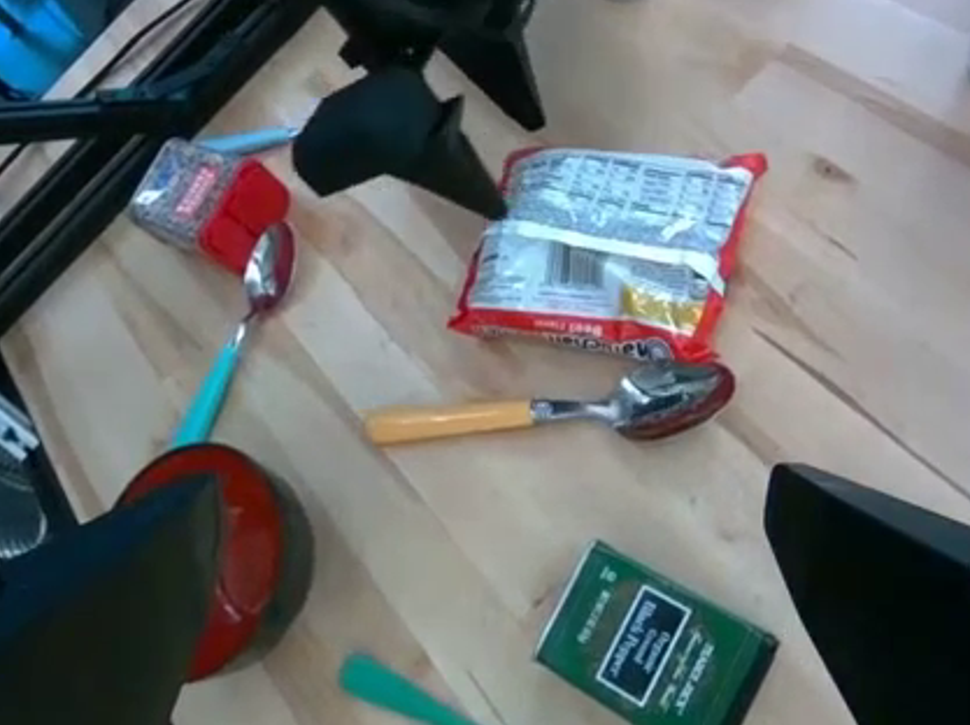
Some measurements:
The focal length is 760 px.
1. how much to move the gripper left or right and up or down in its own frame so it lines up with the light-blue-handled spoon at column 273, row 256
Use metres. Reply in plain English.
In the tool frame, pointing the fingers straight at the light-blue-handled spoon at column 273, row 256 calls for a shift of 0.115 m left and 0.038 m down.
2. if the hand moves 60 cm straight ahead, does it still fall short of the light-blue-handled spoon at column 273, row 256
Nope
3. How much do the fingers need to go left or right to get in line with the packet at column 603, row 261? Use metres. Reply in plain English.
To line the gripper up with the packet at column 603, row 261, it needs to move 0.065 m right.
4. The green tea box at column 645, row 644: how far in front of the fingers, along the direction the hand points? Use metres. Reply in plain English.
Along the tool axis, the green tea box at column 645, row 644 sits beyond the tool tip by 0.151 m.
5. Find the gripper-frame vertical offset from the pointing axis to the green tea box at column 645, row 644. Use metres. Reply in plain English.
The gripper's vertical error to the green tea box at column 645, row 644, expressed in its own frame, is 0.150 m down.
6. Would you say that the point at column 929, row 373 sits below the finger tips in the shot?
Nope.
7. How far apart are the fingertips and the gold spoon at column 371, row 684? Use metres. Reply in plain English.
The distance separating the gold spoon at column 371, row 684 from the fingertips is 0.296 m.
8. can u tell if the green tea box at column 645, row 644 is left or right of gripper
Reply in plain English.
From the hand's current position, the green tea box at column 645, row 644 is to the right.
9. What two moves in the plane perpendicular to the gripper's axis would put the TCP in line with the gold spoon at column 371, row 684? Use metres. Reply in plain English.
To center the gold spoon at column 371, row 684 on the tool axis, the gripper moves 0.045 m left and 0.215 m down.
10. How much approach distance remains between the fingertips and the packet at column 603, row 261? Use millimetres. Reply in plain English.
The gripper's remaining advance to be level with the packet at column 603, row 261 is 257 mm.
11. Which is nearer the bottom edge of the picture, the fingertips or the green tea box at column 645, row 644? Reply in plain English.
The green tea box at column 645, row 644 is nearer the bottom of the picture than the fingertips.
